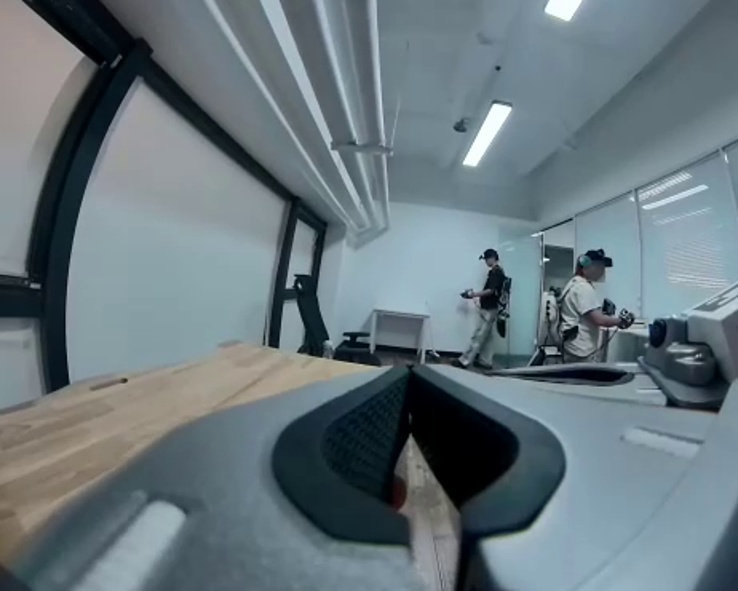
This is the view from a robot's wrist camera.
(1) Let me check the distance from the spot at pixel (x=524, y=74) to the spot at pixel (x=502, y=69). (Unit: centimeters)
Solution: 26.8 cm
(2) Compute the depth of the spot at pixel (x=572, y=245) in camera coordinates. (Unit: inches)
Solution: 112.3 in
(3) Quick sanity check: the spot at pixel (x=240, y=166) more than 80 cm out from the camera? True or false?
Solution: true
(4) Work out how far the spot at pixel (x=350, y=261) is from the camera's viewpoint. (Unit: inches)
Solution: 144.9 in
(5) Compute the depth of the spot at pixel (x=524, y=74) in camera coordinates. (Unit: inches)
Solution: 60.3 in
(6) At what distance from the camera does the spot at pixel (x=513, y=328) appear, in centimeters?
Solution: 371.0 cm
